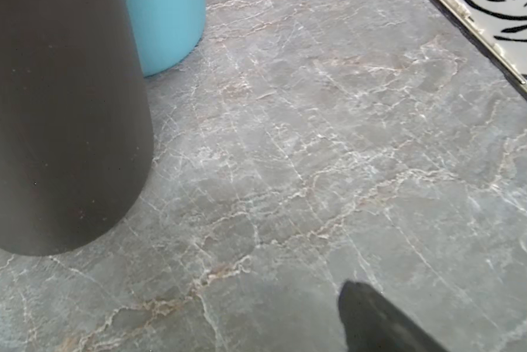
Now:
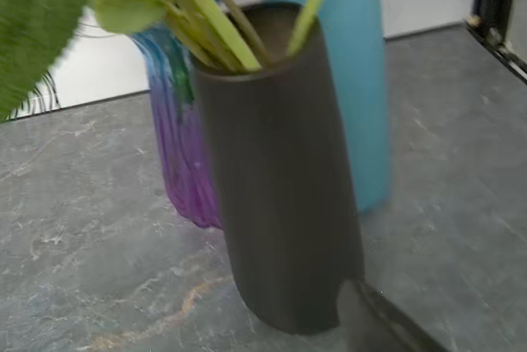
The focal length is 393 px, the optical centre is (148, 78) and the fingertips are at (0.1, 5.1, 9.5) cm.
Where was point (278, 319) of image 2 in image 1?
[17, 235]
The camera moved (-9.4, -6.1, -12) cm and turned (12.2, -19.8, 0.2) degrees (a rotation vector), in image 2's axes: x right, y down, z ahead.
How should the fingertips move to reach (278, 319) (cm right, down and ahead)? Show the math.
Same point in image 1: (17, 235)
Lens distortion: small
With the camera's turn undone = (17, 235) rotated by (-12.2, 19.8, -0.2) degrees = (152, 331)
Shift in x = 152 − 278 = -126 px
Pixels from centre = 152 − 148 = 4 px
Depth = (focal length × move right − pixels from centre × move ahead) ÷ shift = (393 × (-9.4) − 4 × (-12)) ÷ (-126) = (-3694.2 − (-48)) ÷ (-126) = -3646.2 ÷ (-126) = 28.9 cm
Right of the camera ≈ 9.6 cm
Down from the camera ≈ 16.5 cm
Offset = (right, down, depth) − fingertips = (9.6, 16.5, 28.9) − (0.1, 5.1, 9.5) = (9.5, 11.4, 19.4) cm
Would the fingertips close on that exact spot? no
